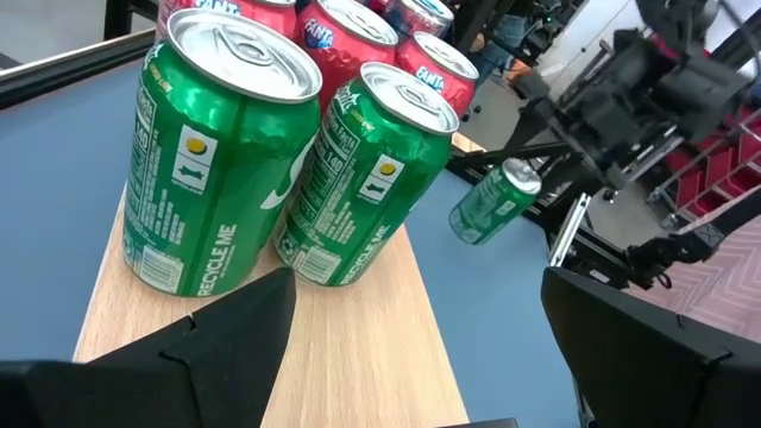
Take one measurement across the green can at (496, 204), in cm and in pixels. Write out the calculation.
Real span ~ 6.6 cm
Edge pixels: (479, 183), (510, 220)
Span in pixels = sqrt((510 - 479)**2 + (220 - 183)**2) = 48 px
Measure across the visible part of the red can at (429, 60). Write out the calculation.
Real span ~ 5.9 cm
Edge pixels: (406, 41), (473, 95)
Span in pixels = sqrt((473 - 406)**2 + (95 - 41)**2) = 86 px
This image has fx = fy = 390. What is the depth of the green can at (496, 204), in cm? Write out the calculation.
Distance = focal length * real span / span in pixels = 390 * 6.6 / 48 = 53.6 cm
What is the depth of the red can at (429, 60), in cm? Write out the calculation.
Distance = focal length * real span / span in pixels = 390 * 5.9 / 86 = 26.8 cm
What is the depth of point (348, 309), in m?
0.272
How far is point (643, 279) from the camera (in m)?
0.889
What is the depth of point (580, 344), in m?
0.089
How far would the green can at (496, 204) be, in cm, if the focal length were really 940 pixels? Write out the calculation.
Distance = focal length * real span / span in pixels = 940 * 6.6 / 48 = 129.2 cm
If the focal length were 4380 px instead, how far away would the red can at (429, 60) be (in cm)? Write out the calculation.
Distance = focal length * real span / span in pixels = 4380 * 5.9 / 86 = 300.5 cm
